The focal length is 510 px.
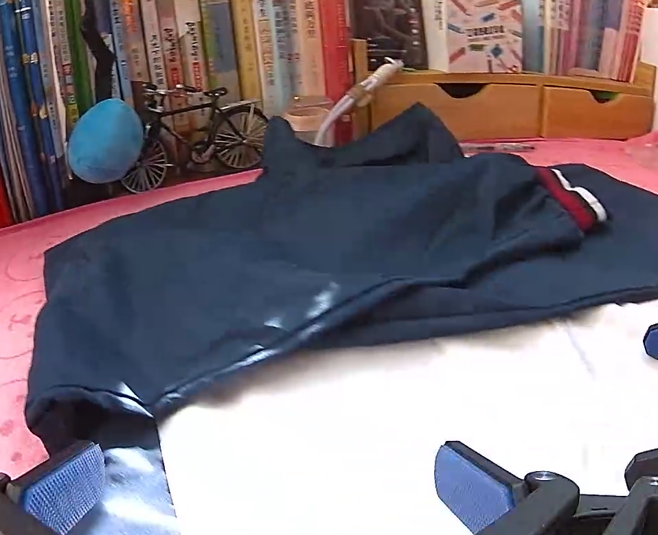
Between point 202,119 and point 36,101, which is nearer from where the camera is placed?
point 36,101

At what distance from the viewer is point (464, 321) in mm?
235

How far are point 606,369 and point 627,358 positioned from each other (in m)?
0.018

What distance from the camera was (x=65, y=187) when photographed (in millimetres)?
433

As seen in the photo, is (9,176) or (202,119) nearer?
(9,176)

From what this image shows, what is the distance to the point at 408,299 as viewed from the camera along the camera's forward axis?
238 mm

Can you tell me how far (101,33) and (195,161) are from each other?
0.529 ft

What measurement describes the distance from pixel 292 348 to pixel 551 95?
53.7 centimetres

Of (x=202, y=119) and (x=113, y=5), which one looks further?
(x=202, y=119)

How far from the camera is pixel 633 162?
564 millimetres

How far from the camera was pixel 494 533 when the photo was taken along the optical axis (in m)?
0.073

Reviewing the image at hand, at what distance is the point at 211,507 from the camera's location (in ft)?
0.526

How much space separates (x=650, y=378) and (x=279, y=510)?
0.186 metres

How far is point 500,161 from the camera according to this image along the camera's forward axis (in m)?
0.378

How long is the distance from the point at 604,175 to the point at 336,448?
16.62 inches

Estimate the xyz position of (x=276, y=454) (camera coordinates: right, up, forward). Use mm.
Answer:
(-19, -70, 182)

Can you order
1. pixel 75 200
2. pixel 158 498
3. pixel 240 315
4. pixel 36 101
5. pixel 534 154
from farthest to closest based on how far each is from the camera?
pixel 534 154 > pixel 75 200 > pixel 36 101 > pixel 240 315 > pixel 158 498

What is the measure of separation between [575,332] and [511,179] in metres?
0.158

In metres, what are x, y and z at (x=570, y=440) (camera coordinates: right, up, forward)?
(0.098, -0.065, 0.180)

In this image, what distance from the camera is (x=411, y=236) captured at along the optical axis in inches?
12.42

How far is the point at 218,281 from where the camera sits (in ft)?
0.832

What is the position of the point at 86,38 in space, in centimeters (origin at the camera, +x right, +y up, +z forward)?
(-20.6, 20.9, 38.7)

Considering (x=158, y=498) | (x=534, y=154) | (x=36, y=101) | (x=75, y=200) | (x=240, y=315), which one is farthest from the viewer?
(x=534, y=154)
